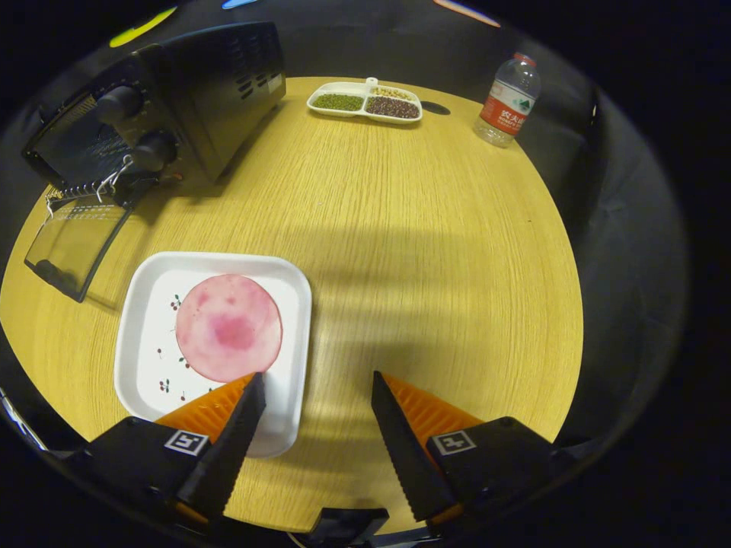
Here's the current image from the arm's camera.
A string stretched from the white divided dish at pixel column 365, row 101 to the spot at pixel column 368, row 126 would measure 6.5 centimeters.
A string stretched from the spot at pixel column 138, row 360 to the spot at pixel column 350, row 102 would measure 41.3 centimeters.
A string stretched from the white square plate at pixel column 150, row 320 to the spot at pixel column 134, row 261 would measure 7.5 centimeters.
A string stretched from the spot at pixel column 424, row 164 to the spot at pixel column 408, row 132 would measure 8.1 centimeters.
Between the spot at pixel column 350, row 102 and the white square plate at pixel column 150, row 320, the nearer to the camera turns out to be the white square plate at pixel column 150, row 320.
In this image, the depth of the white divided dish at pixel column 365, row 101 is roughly 26.2 centimeters.
